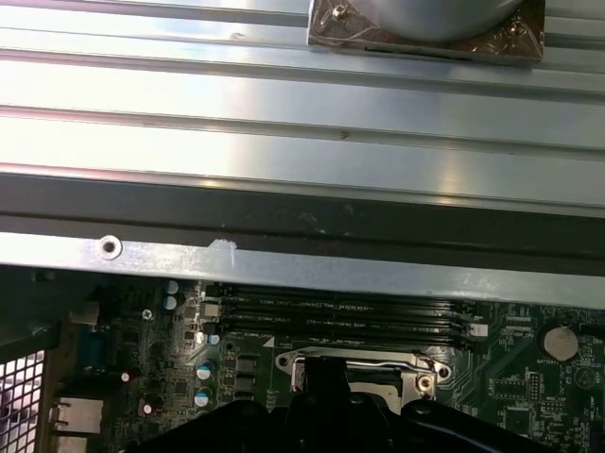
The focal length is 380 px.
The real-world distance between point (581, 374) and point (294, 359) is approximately 0.170 metres.
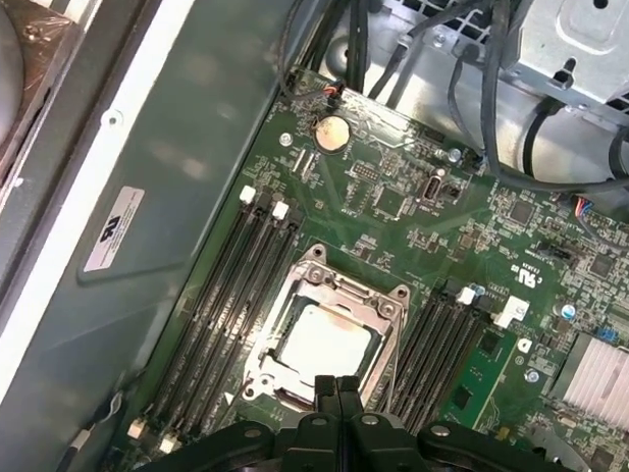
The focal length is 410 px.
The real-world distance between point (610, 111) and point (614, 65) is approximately 0.113 metres.
